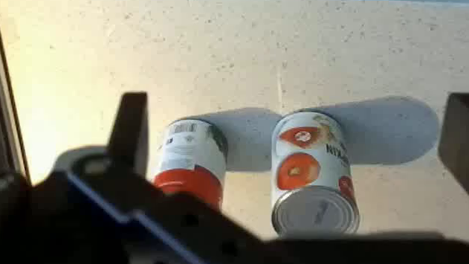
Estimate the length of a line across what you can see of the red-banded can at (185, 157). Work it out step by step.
True size: about 6.7 cm
Edge pixels: (160, 151), (227, 168)
Size in the image = sqrt((227 - 160)^2 + (168 - 151)^2) = 69 px
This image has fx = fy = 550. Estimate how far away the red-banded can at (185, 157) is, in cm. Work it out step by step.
Depth = focal length * true size / size in the image = 550 * 6.7 / 69 = 53.4 cm
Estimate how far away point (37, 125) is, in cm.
59.6
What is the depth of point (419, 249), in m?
0.094
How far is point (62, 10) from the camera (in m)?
0.519
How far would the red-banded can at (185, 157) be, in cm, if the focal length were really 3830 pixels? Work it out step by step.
Depth = focal length * true size / size in the image = 3830 * 6.7 / 69 = 371.9 cm
